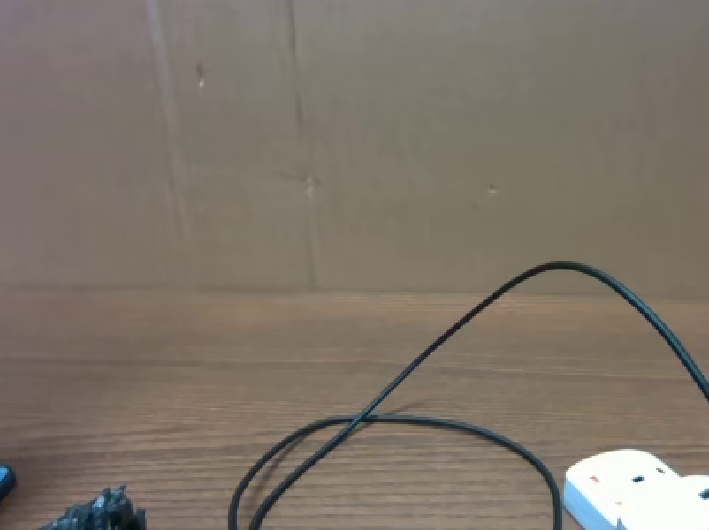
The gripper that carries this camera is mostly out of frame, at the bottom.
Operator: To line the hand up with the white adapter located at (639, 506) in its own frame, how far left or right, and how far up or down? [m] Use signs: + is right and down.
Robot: [0.099, 0.127]
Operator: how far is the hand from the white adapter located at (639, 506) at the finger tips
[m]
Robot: 0.215
